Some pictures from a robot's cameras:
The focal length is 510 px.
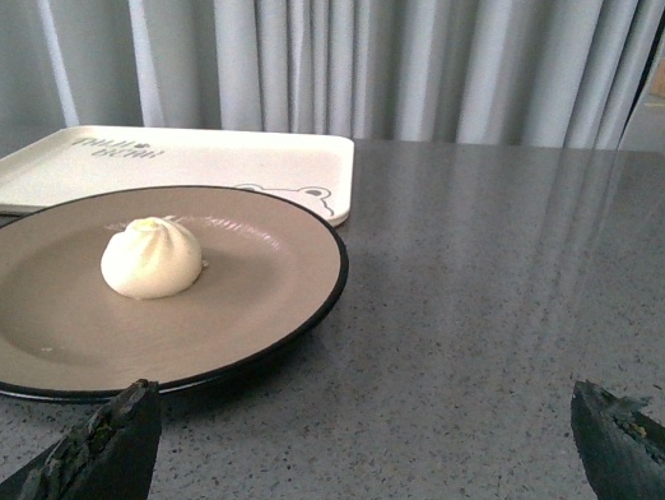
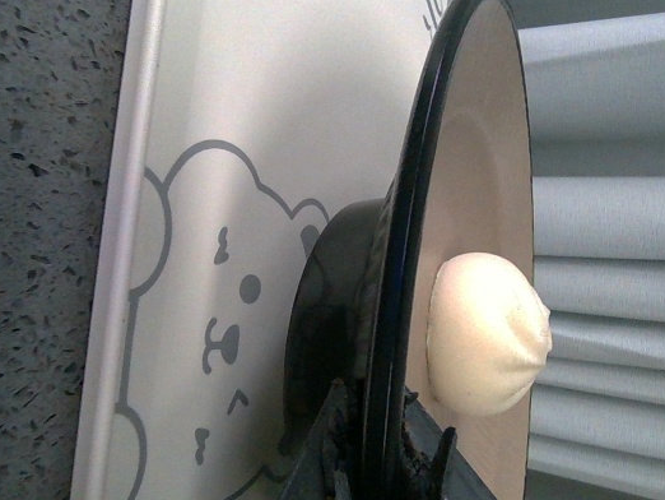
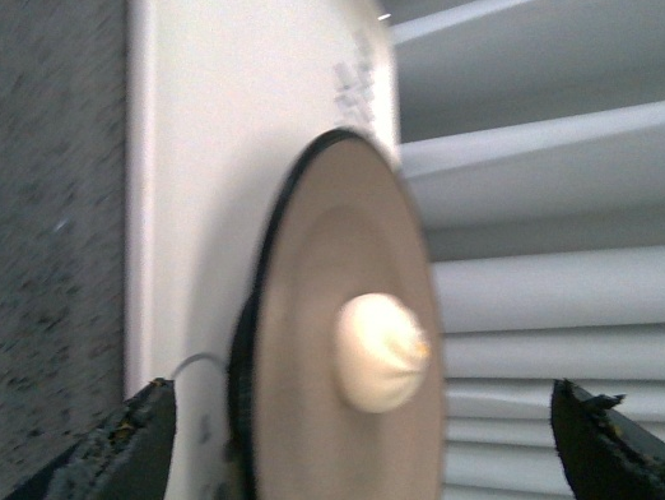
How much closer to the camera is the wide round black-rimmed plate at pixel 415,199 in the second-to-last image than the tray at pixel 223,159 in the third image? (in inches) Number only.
5.6

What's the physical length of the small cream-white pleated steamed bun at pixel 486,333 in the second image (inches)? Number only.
2.2

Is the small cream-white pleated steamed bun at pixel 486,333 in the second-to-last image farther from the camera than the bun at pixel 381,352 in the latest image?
No.

